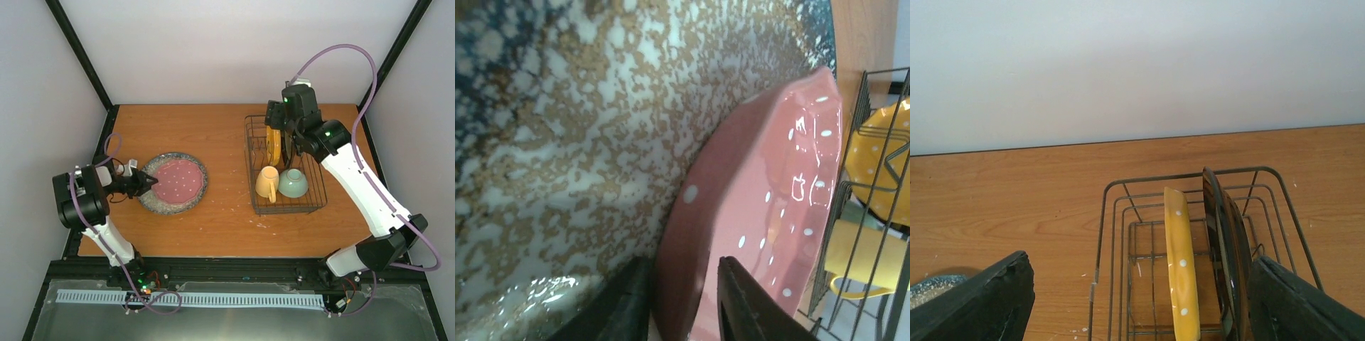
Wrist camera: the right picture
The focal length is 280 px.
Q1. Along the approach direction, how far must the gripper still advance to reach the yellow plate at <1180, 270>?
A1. approximately 11.9 cm

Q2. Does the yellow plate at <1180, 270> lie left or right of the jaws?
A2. right

